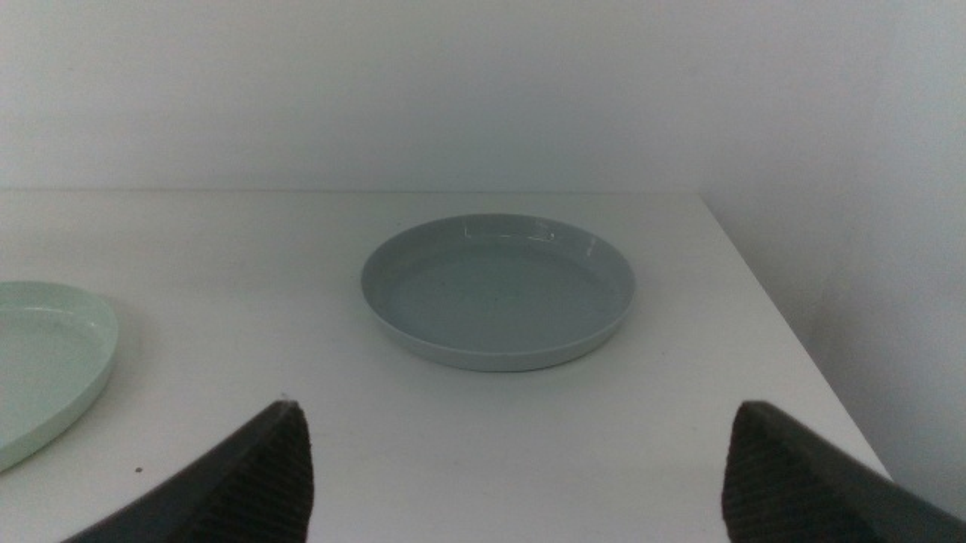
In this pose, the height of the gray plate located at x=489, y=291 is 0.020 m.
